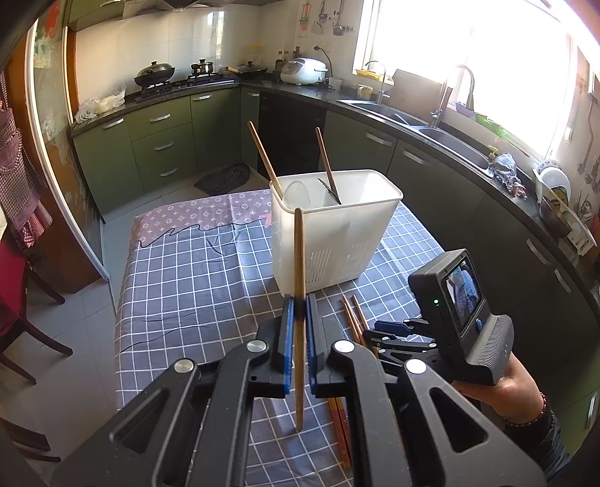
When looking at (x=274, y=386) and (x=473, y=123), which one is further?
(x=473, y=123)

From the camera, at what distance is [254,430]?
0.618 ft

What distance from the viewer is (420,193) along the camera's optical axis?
31.91 inches

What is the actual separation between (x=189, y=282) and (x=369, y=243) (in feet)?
0.850

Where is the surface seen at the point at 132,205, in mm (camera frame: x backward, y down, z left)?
(-1416, -307, 1268)

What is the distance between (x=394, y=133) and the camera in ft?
2.547

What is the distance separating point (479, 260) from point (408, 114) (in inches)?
35.54

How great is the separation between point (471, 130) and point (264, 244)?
1.303 m

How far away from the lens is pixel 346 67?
1260mm

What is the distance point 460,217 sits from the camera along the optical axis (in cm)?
70.6

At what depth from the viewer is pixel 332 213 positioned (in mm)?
212

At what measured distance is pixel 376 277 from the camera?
1.157 ft

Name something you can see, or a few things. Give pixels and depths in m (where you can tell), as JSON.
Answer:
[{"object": "sink", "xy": [450, 138], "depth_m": 0.902}, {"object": "red chair", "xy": [15, 284]}, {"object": "wooden chopstick", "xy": [299, 262], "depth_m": 0.116}, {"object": "white utensil holder", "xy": [337, 239], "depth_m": 0.248}]

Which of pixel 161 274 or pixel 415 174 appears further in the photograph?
pixel 415 174

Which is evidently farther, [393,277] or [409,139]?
[409,139]

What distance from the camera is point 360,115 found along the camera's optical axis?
851 mm

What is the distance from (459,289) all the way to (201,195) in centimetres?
175.5

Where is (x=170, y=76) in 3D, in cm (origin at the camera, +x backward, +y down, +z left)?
(-113.8, -122.5, 91.9)
